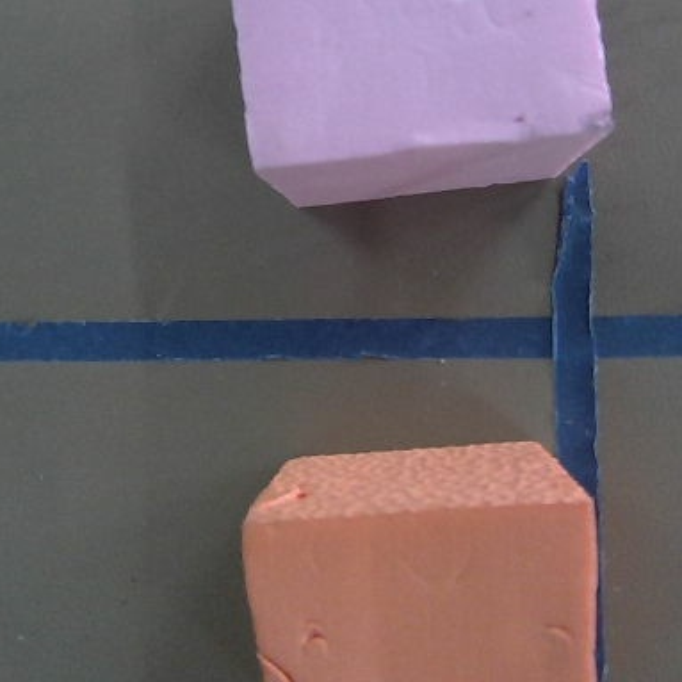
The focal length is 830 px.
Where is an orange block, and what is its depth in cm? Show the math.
Location: (438, 565)
Opposite edges: (244, 561), (595, 561)
Size in the image = 595 - 244 = 351 px
True size ≈ 5.8 cm
Distance from the camera = focal length * true size / size in the image = 830 * 5.8 / 351 = 13.7 cm
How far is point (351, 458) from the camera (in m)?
0.190
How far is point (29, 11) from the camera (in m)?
0.209
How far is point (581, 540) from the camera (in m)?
0.136
